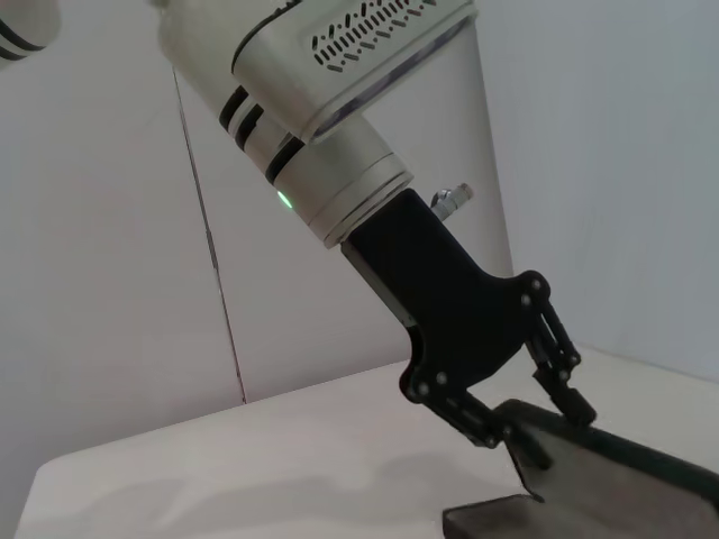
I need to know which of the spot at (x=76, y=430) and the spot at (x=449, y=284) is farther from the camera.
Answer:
I'd go with the spot at (x=76, y=430).
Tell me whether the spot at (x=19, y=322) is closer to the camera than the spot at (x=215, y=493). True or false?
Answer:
false
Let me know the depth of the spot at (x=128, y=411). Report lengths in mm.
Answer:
The camera is 718 mm from the spot at (x=128, y=411).
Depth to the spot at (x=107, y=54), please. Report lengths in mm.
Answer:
Depth: 661 mm.
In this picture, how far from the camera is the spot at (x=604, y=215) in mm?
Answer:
Approximately 669 mm.
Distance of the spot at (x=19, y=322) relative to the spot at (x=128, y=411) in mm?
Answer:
~140 mm
